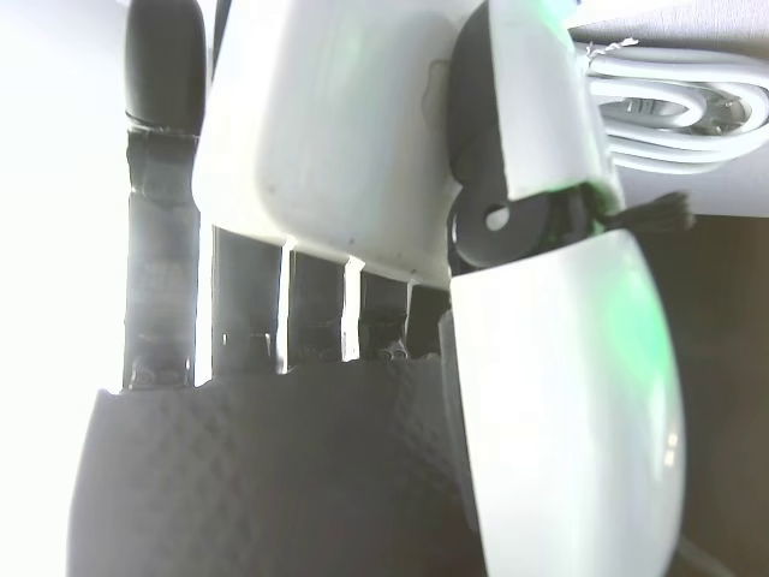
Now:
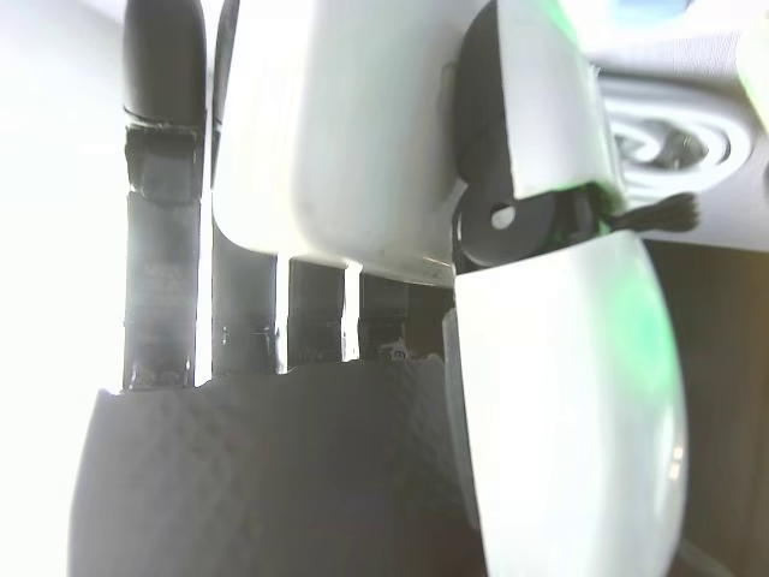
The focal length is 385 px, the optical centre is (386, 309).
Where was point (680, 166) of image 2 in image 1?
[721, 131]
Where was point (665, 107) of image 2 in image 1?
[709, 68]
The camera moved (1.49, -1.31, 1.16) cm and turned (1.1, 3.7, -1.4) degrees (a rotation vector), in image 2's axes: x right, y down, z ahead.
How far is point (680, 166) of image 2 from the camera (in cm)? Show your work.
Same point in image 1: (721, 131)
Lens distortion: too large to triangulate
Estimated depth ~ 19.0 cm
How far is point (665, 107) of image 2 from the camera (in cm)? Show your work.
Same point in image 1: (709, 68)
Lens distortion: too large to triangulate
Estimated depth ~ 16.2 cm
